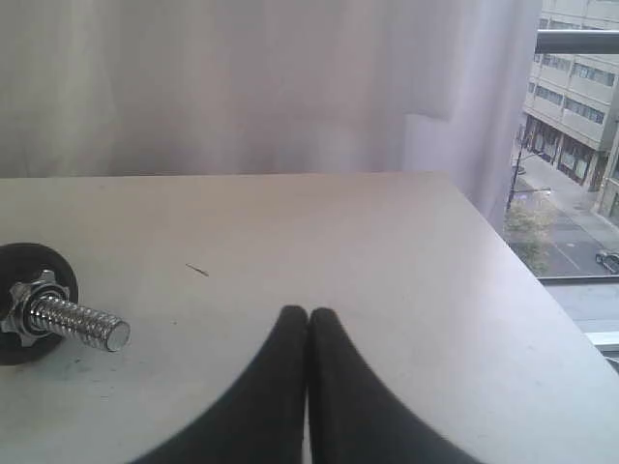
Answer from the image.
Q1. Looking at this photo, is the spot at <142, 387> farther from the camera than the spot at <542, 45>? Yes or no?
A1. no

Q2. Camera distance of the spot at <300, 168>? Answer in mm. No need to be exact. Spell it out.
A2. eight hundred eleven millimetres

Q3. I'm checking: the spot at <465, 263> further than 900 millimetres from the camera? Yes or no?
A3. no

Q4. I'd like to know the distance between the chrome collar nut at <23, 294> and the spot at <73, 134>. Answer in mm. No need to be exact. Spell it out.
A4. four hundred seventy-seven millimetres

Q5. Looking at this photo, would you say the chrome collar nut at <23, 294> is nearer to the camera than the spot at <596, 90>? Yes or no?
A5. yes

